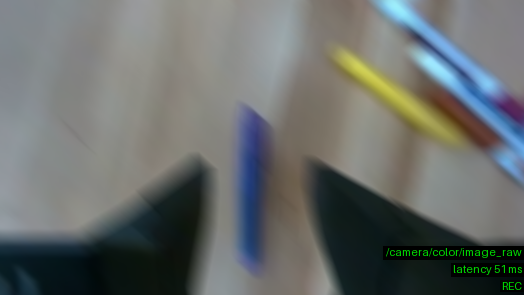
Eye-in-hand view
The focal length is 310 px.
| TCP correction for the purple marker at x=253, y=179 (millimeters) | left 1 / down 30 |
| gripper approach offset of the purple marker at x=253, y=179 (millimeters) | 52 |
